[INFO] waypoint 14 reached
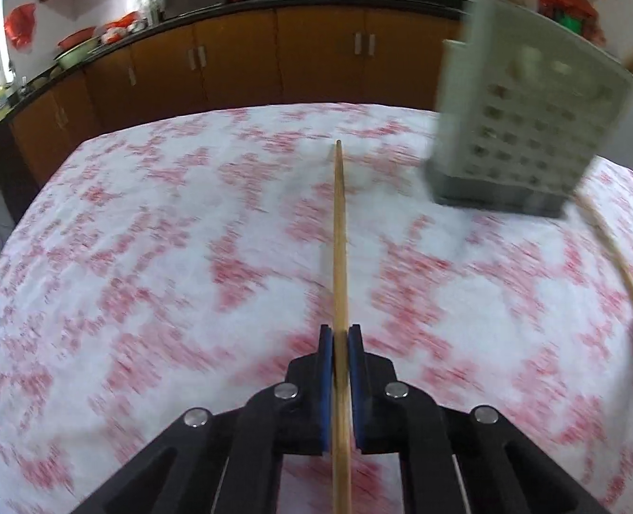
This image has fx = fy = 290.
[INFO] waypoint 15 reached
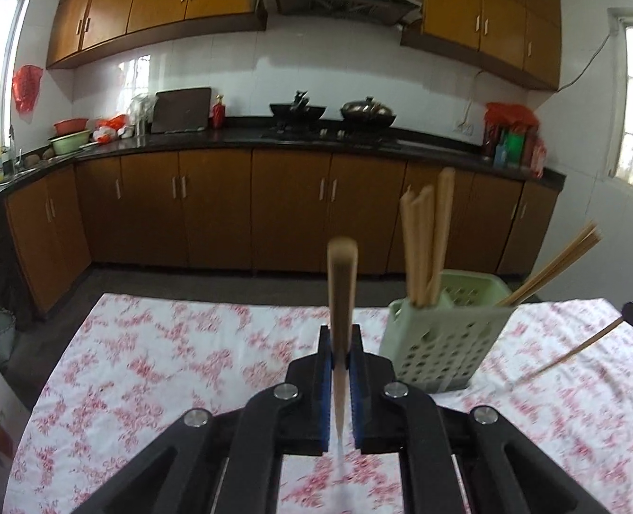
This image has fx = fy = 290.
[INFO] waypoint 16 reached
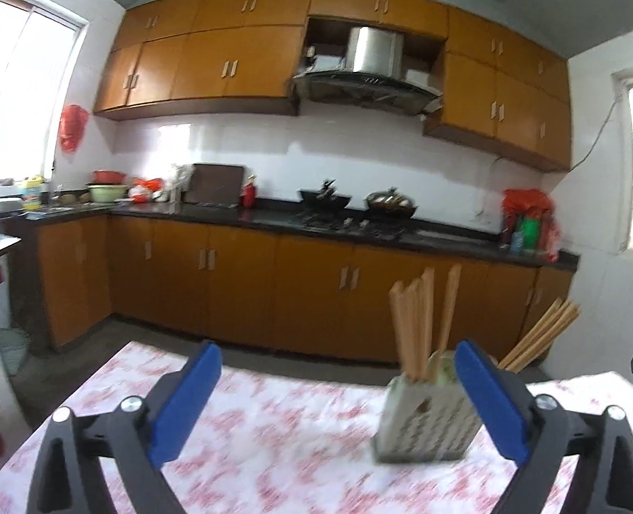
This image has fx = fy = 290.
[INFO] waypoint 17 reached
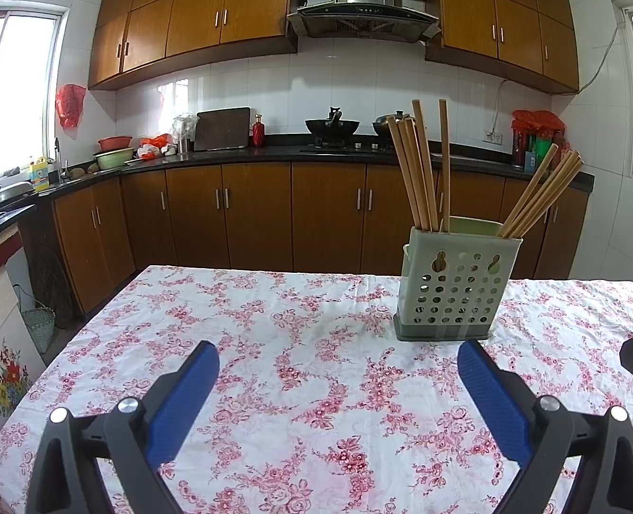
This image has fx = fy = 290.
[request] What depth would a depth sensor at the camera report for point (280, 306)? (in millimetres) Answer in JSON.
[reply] {"answer_mm": 410}
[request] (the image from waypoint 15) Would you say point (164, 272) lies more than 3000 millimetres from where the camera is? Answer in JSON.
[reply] {"answer": false}
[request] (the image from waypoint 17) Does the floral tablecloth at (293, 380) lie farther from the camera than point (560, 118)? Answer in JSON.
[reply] {"answer": false}
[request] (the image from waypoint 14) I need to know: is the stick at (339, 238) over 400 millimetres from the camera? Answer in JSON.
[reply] {"answer": false}
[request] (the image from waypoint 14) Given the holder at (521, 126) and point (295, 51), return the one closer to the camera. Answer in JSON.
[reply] {"answer": "holder at (521, 126)"}
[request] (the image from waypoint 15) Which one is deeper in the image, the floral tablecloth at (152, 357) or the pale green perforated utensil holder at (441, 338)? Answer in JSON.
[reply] {"answer": "floral tablecloth"}
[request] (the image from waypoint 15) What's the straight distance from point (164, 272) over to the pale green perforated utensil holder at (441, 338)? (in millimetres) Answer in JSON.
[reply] {"answer_mm": 1707}
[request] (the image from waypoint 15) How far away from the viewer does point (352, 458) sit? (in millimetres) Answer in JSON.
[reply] {"answer_mm": 241}
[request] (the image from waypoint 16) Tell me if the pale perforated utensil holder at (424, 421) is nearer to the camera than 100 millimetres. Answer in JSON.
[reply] {"answer": false}
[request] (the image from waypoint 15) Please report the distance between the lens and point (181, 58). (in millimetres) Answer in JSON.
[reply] {"answer_mm": 1481}
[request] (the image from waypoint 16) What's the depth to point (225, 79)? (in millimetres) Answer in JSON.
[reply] {"answer_mm": 1491}
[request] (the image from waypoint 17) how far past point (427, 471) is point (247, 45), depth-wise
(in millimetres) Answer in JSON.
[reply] {"answer_mm": 1255}
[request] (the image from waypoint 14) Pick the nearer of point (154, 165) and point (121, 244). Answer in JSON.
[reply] {"answer": "point (121, 244)"}
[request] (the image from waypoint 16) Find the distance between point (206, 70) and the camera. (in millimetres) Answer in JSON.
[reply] {"answer_mm": 1482}
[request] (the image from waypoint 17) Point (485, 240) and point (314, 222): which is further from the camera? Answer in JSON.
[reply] {"answer": "point (314, 222)"}
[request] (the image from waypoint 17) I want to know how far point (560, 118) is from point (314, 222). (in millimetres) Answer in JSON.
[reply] {"answer_mm": 2073}
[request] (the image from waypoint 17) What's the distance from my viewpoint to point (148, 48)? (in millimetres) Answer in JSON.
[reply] {"answer_mm": 1347}
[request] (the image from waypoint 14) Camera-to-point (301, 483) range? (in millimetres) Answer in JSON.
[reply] {"answer_mm": 90}
